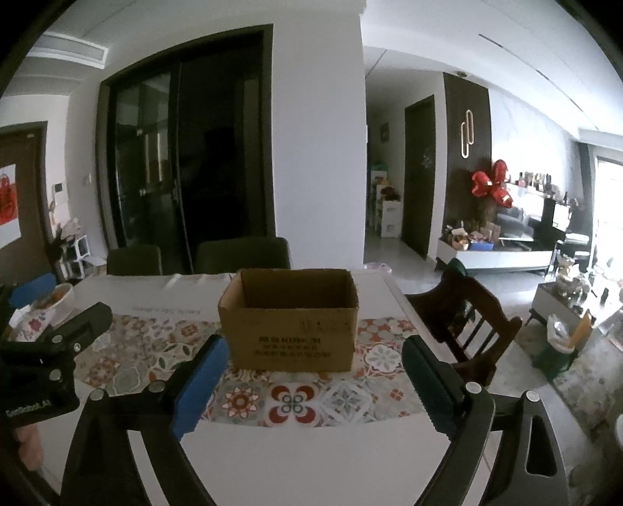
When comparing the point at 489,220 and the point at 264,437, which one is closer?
the point at 264,437

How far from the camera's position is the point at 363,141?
4.432ft

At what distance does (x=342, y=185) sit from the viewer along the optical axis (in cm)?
146.9

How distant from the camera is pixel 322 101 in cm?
122.4

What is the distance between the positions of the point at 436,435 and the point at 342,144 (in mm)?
1497

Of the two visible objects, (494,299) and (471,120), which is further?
(471,120)

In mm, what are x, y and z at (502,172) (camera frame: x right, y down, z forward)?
(2167, -1108, 1980)

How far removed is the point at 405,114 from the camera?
2.88m

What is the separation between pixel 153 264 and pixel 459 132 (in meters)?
2.85

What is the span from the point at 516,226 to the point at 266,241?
322.3 centimetres

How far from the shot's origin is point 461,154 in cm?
203.4

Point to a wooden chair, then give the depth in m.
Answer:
(471, 315), 0.599 m

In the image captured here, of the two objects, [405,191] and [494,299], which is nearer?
[494,299]

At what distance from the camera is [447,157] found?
208.0 cm

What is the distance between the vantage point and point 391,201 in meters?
3.48

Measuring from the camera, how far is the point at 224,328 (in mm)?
374

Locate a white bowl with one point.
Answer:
(62, 300)

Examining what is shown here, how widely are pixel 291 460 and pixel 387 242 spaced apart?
3.46 m

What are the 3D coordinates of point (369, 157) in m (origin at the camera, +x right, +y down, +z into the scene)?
(1.031, -2.094, 4.148)

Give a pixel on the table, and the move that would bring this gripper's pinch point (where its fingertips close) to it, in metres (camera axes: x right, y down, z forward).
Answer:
[312,459], offset (-0.006, 0.241, 0.136)
